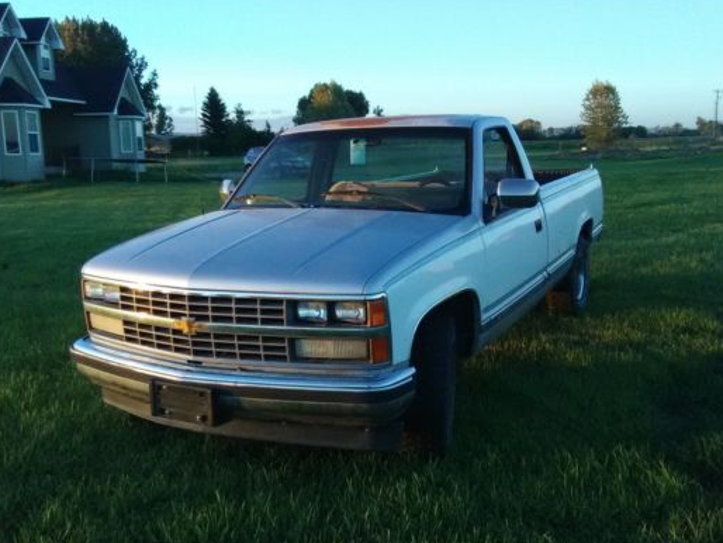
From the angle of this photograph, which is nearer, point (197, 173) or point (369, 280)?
point (369, 280)

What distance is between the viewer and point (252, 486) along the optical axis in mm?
3610

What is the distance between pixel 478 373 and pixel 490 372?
8cm

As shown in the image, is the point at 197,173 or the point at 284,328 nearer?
the point at 284,328

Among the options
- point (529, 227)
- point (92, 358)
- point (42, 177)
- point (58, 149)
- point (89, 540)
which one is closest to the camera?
point (89, 540)

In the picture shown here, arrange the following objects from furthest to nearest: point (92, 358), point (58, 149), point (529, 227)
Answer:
1. point (58, 149)
2. point (529, 227)
3. point (92, 358)

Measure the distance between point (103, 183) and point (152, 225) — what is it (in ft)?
52.8

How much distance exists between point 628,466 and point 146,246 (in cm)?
261

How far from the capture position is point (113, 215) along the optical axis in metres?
16.6

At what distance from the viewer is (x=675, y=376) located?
5.02 m

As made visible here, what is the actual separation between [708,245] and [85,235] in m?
9.51

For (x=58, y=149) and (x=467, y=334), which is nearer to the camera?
(x=467, y=334)

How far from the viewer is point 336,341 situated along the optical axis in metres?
3.35

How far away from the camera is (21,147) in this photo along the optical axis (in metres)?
27.6

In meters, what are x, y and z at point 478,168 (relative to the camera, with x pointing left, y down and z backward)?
(-0.70, -0.62, -4.62)

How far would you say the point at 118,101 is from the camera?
3486cm

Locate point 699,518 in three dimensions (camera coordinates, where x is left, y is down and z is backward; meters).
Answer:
(-1.39, 1.01, -3.18)

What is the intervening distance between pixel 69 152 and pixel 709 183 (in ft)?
85.6

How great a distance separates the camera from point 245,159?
232 inches

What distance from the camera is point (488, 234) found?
445 cm

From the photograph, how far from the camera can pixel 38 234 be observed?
13.3 m

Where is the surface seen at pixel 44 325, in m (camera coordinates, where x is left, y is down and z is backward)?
(2.72, 0.46, -6.68)

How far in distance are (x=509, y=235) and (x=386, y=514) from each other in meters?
2.09
